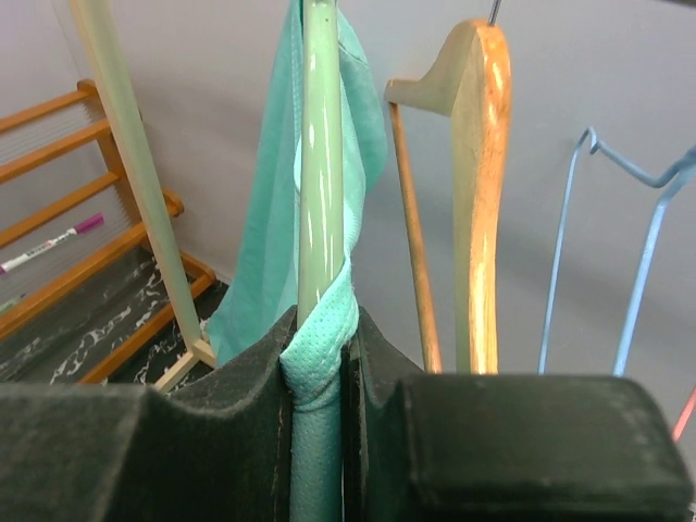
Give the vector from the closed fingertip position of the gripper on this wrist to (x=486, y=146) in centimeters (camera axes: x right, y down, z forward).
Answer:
(6.1, -6.3, 1.5)

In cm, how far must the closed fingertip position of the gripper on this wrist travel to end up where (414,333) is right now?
50.0

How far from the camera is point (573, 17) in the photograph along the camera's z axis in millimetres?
330

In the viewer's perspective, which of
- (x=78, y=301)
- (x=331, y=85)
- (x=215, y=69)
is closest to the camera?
(x=331, y=85)

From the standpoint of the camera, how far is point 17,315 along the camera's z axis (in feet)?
1.58

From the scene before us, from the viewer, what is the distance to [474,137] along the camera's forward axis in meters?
0.17

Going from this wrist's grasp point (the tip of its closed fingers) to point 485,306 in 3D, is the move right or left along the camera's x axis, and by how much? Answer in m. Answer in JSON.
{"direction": "right", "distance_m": 0.062}

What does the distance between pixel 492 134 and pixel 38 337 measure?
720mm

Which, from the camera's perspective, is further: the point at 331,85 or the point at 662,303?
the point at 662,303

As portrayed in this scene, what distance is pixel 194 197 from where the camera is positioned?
0.68 metres

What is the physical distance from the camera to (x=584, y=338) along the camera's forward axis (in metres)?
0.50

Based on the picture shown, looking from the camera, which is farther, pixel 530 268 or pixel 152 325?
pixel 152 325

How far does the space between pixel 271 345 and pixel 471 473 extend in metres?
0.08

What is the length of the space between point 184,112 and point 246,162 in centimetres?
10.7

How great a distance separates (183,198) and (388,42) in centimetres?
42.9

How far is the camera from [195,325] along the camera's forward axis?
0.58m

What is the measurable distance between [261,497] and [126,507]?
1.74 inches

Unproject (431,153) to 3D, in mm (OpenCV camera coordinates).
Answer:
(87, -118, 452)

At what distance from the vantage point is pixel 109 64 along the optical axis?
320mm

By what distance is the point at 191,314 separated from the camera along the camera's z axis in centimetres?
56.8

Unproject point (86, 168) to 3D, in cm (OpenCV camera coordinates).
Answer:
(-39.7, -14.7, 64.1)

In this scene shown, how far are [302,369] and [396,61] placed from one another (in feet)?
1.26

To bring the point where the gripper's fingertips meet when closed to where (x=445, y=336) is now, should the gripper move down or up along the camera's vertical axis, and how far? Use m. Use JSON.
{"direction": "down", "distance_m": 0.084}

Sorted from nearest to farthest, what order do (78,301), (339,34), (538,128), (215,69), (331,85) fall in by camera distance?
(331,85) → (339,34) → (538,128) → (215,69) → (78,301)

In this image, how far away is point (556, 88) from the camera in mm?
363

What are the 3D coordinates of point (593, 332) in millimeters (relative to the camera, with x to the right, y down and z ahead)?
(284, 78, 493)

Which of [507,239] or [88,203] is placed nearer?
[507,239]
